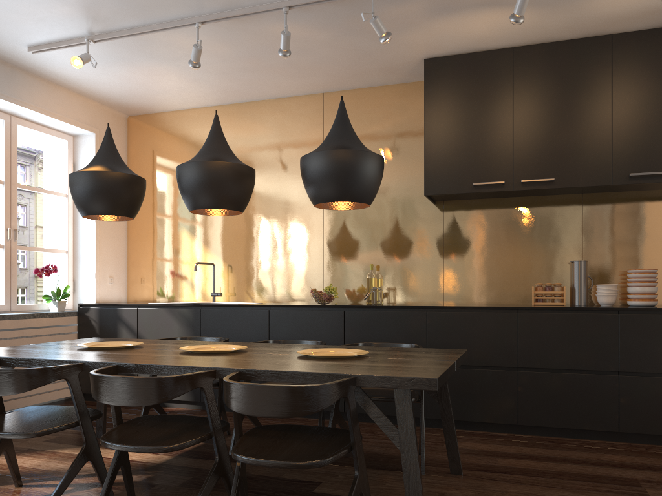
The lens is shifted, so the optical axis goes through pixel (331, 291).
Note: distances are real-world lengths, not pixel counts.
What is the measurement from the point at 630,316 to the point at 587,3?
6.54 ft

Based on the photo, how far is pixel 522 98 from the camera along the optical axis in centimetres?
415

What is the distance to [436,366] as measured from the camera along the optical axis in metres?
2.40

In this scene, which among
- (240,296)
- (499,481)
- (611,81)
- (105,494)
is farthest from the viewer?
(240,296)

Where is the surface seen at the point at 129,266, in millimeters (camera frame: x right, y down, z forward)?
(-2058, -251, 5842)

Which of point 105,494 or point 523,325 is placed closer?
point 105,494

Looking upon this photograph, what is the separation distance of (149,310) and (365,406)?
320cm

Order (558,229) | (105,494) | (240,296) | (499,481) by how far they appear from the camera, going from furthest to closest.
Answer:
(240,296), (558,229), (499,481), (105,494)

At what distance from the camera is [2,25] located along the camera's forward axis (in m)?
3.85

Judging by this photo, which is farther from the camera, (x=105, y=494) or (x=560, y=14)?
(x=560, y=14)

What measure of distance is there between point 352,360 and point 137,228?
3.93m

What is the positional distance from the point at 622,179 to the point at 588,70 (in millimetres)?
812

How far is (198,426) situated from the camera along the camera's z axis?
8.17 ft

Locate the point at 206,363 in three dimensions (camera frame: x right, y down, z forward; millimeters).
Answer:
(-541, 317, 2484)

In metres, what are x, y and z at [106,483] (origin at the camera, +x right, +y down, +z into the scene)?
(-0.96, 0.83, 2.45)

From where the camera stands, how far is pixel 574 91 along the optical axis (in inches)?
159

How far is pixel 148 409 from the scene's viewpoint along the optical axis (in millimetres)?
3808

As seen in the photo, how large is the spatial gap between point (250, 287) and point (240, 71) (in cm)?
190

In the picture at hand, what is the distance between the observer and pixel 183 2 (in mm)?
3552

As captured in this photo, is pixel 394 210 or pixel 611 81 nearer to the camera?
pixel 611 81

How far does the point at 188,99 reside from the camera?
5326 mm

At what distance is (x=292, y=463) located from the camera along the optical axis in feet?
6.62

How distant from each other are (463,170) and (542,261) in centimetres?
99
